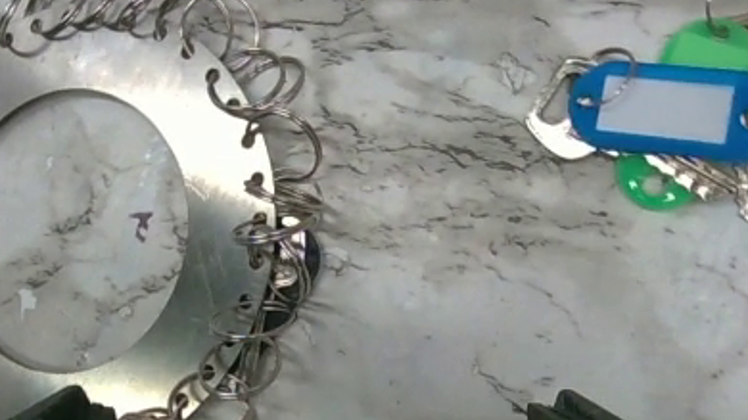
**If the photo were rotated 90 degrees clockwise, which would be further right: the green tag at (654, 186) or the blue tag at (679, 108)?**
the blue tag

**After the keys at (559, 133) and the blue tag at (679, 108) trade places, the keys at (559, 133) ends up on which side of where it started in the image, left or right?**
right

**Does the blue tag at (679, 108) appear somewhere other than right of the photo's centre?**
no

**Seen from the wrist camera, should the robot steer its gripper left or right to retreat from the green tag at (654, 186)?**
left

